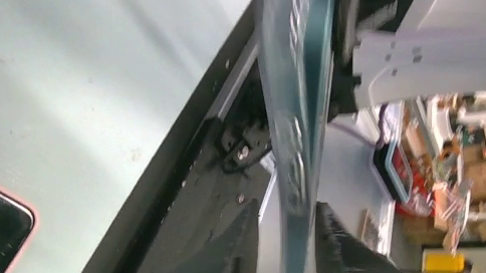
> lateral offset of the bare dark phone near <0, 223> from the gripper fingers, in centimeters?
Left by 18.0 centimeters
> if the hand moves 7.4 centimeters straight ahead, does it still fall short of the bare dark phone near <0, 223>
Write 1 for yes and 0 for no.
0
